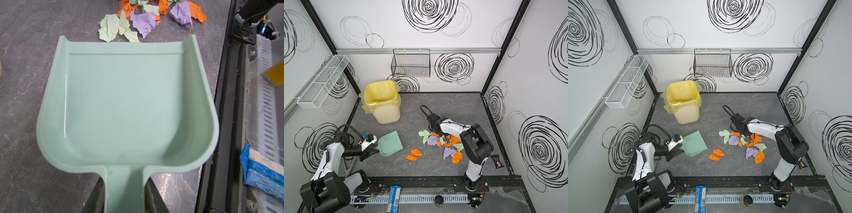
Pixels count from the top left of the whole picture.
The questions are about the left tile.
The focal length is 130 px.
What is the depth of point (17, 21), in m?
0.31
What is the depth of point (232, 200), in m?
0.20
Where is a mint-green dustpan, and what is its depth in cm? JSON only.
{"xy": [126, 101], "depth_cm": 13.2}
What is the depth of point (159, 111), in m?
0.13
